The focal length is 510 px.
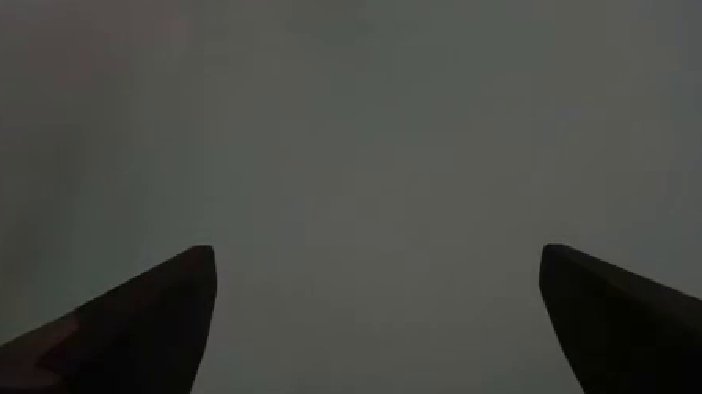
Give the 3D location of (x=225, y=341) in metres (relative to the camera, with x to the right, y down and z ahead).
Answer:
(-0.042, 0.048, 0.168)

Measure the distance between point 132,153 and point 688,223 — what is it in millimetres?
209

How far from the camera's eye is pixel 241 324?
0.171 m

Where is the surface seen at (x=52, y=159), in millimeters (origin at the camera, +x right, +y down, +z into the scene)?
(-133, -17, 221)

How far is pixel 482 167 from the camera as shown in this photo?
185mm

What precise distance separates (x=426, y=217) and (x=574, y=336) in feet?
0.282

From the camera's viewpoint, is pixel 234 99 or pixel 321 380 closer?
pixel 321 380

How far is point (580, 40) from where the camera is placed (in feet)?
0.677

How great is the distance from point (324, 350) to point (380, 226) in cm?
4.6

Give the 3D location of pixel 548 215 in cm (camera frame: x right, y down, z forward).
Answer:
(6.6, 0.6, 17.2)

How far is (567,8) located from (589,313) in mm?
167

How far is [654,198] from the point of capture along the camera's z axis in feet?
0.556

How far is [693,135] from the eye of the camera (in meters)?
0.178

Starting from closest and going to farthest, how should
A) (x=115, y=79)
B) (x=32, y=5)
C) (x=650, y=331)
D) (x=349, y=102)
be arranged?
(x=650, y=331), (x=349, y=102), (x=115, y=79), (x=32, y=5)

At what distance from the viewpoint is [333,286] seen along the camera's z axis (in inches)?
6.77

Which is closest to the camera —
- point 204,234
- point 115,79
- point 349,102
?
point 204,234

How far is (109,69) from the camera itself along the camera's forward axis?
243 millimetres

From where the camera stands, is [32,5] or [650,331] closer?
[650,331]

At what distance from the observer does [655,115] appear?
184 millimetres

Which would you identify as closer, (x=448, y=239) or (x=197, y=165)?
(x=448, y=239)

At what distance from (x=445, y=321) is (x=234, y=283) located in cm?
7.3

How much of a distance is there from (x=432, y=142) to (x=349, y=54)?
0.060 meters

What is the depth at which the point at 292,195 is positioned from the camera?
0.630ft
